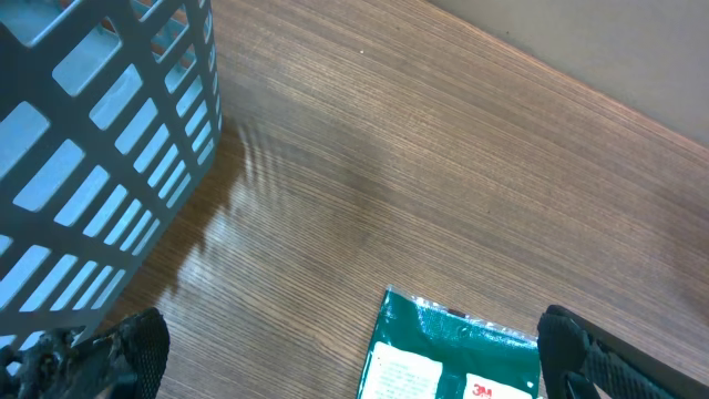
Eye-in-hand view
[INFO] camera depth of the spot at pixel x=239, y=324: 271 millimeters
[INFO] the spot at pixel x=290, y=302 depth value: 282 millimeters
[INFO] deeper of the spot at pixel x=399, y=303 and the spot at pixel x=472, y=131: The spot at pixel x=472, y=131
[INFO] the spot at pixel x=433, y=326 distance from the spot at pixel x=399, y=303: 32 millimeters
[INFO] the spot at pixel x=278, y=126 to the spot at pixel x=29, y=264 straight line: 223 millimeters
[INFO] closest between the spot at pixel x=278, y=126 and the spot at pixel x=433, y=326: The spot at pixel x=433, y=326
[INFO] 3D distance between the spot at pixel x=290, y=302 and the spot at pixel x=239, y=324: 41 millimeters
